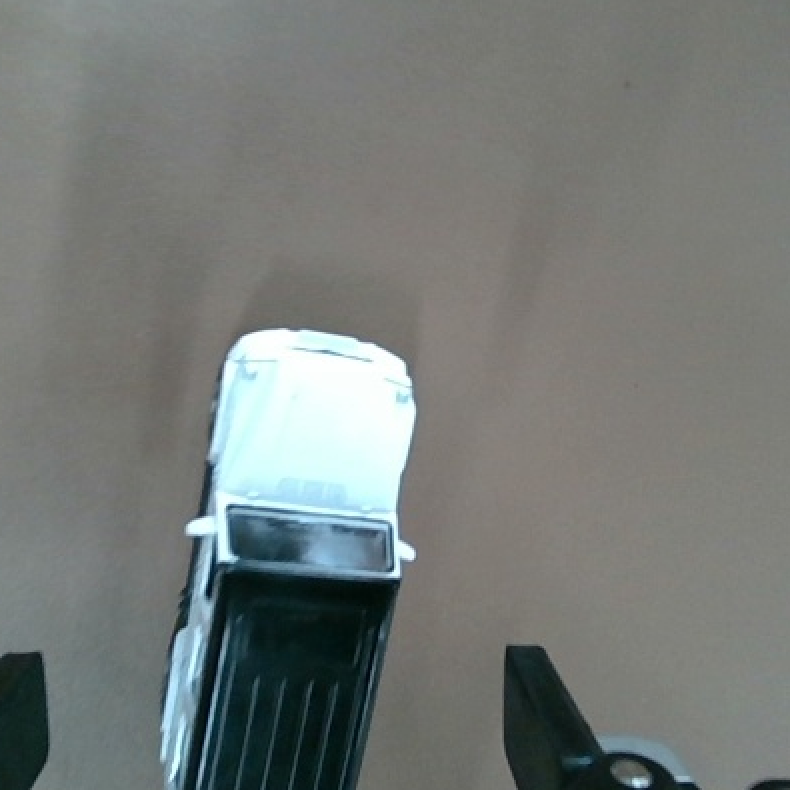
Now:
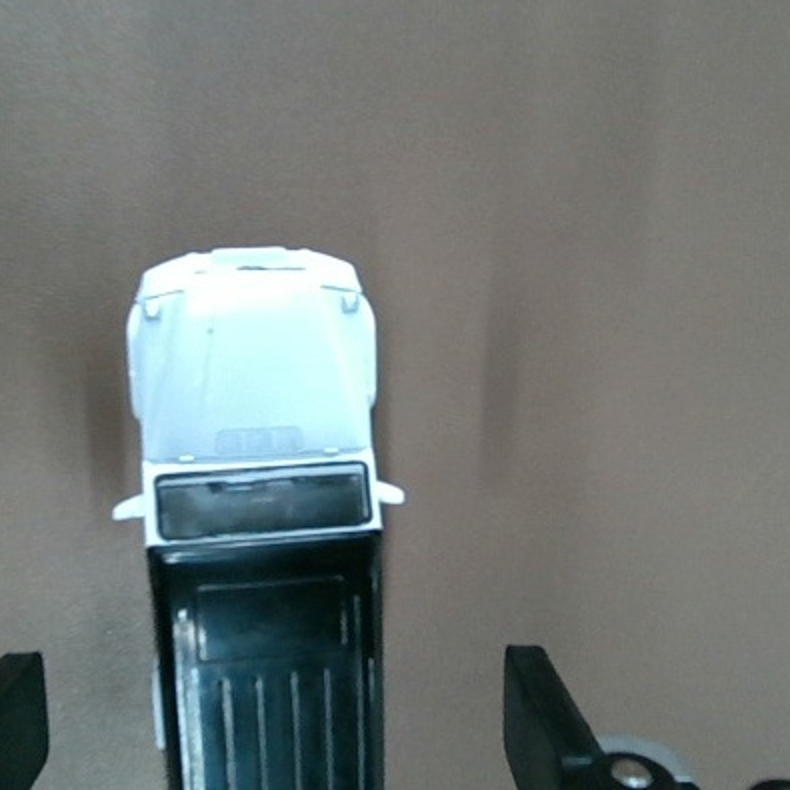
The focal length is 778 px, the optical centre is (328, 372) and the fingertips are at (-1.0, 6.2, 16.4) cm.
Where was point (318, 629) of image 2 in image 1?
[337, 649]
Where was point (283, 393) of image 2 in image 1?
[338, 457]
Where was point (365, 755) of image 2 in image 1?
[349, 757]
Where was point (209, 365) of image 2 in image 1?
[286, 423]
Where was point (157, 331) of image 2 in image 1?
[249, 387]
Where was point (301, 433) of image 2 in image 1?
[345, 490]
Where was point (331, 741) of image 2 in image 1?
[326, 740]
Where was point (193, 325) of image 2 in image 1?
[280, 389]
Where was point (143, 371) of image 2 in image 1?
[231, 416]
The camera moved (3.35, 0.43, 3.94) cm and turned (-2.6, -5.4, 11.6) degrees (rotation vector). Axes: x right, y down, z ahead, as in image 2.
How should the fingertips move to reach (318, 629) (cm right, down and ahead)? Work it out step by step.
Same point in image 1: (337, 649)
Lens distortion: small
Without the rotation = (337, 649) rotated by (2.6, 5.4, -11.6) degrees = (461, 598)
Parallax in x = 461 - 318 = 143 px
Pixels from centre = 461 - 328 = 133 px
Depth = (focal length * move right - pixels from centre * move ahead) / parallax = (778 * 3.35 - 133 * 3.94) / 143 = (2606.3 - 524.02) / 143 = 2082.28 / 143 = 14.6 cm
Right of the camera = (x - centre x) * depth / focal length = (318 - 328) * 14.6 / 778 = -0.2 cm
Down from the camera = (y - centre y) * depth / focal length = (629 - 372) * 14.6 / 778 = 4.8 cm
From the fingertips = (right, down, depth) - fingertips = (-0.2, 4.8, 14.6) - (-1.0, 6.2, 16.4) = (0.8, -1.4, -1.8) cm
If I closed now, would that point be between the fingertips? maybe
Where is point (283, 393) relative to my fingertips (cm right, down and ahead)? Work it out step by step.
Same point in image 1: (338, 457)
Lens distortion: small
Without the rotation = (338, 457) rotated by (2.6, 5.4, -11.6) degrees = (424, 411)
Parallax in x = 424 - 283 = 141 px
Pixels from centre = 424 - 328 = 96 px
Depth = (focal length * move right - pixels from centre * move ahead) / parallax = (778 * 3.35 - 96 * 3.94) / 141 = (2606.3 - 378.24) / 141 = 2228.06 / 141 = 15.8 cm
Right of the camera = (x - centre x) * depth / focal length = (283 - 328) * 15.8 / 778 = -0.9 cm
Down from the camera = (y - centre y) * depth / focal length = (393 - 372) * 15.8 / 778 = 0.4 cm
From the fingertips = (right, down, depth) - fingertips = (-0.9, 0.4, 15.8) - (-1.0, 6.2, 16.4) = (0.1, -5.8, -0.6) cm
If I closed now, would that point be between the fingertips? no
